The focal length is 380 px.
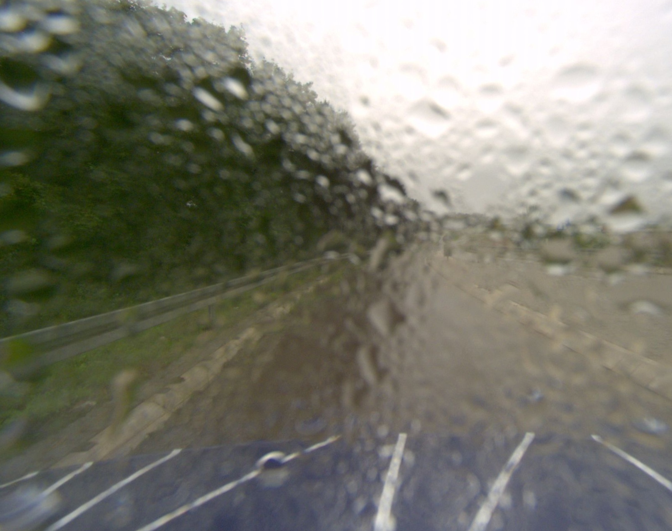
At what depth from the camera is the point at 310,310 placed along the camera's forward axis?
9.82 m

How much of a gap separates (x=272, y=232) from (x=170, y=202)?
4123mm

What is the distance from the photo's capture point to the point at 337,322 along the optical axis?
7945mm

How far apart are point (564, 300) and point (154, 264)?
38.5 feet

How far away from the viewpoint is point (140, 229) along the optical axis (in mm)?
13303

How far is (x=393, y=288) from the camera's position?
12.4 meters

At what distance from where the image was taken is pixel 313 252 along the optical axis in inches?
1219

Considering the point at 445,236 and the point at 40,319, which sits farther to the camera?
the point at 445,236

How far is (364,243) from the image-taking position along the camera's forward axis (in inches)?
1883

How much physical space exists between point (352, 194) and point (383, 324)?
31.3 metres

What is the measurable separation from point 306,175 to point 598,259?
17.4 m

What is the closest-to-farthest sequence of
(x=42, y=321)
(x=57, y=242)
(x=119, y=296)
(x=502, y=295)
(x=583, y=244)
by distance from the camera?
(x=502, y=295)
(x=42, y=321)
(x=57, y=242)
(x=119, y=296)
(x=583, y=244)

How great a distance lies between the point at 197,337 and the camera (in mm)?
6656

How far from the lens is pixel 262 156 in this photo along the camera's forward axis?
19897 mm

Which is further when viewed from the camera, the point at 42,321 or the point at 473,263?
the point at 473,263

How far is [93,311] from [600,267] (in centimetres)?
1867

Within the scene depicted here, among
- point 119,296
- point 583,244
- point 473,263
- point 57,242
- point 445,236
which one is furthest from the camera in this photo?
point 583,244

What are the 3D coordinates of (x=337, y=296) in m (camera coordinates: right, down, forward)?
(0.15, 0.94, 11.63)

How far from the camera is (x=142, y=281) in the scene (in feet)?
40.8

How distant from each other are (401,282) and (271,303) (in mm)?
5969

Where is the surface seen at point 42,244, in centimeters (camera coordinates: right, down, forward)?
(-687, -56, 1054)

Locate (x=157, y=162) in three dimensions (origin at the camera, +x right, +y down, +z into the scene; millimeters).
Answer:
(-4796, -2893, 11404)

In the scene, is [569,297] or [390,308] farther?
[390,308]
